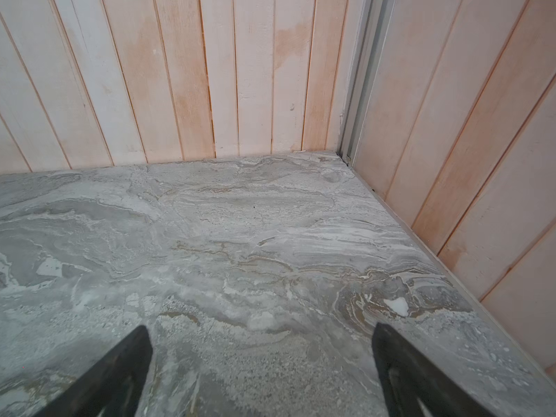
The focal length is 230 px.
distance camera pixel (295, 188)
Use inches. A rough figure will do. Approx. 15 inches.
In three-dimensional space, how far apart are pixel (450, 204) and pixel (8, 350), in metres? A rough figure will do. Approx. 0.47 metres.
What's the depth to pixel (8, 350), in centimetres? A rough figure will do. Approx. 18 centimetres.
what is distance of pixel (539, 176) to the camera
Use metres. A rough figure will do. Approx. 0.23 metres.
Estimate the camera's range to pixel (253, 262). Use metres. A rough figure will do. Approx. 0.26 metres.
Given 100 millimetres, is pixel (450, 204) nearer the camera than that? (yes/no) No.
